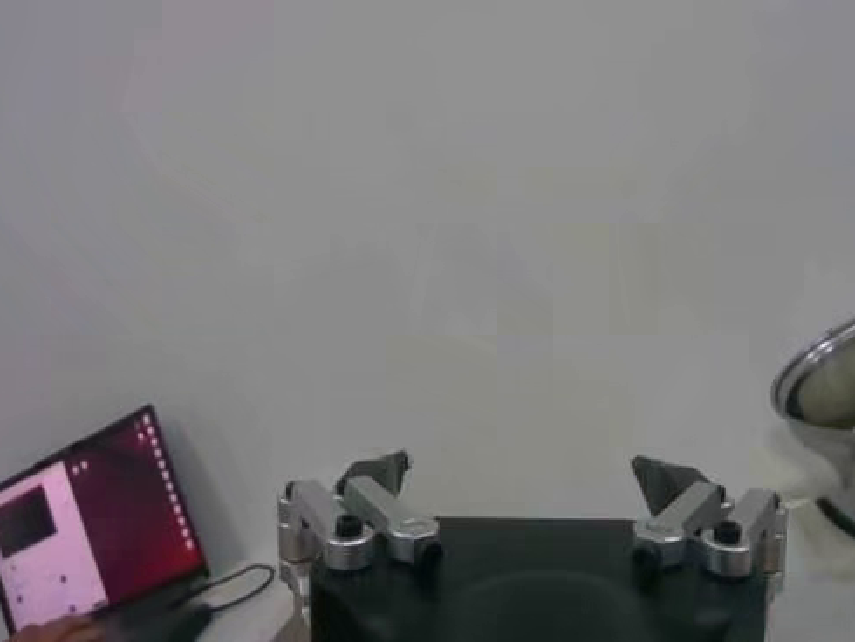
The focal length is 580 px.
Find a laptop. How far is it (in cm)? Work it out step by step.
Location: (81, 522)
Edges: (57, 451), (110, 605)
Span in the image = √((110 − 57)² + (605 − 451)²) = 163 px
Actual span ≈ 22.8 cm
Distance from the camera = focal length × actual span ÷ span in the image = 580 × 22.8 ÷ 163 = 81.1 cm
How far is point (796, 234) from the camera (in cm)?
65.9
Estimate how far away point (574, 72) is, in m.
0.691
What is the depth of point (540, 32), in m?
0.695
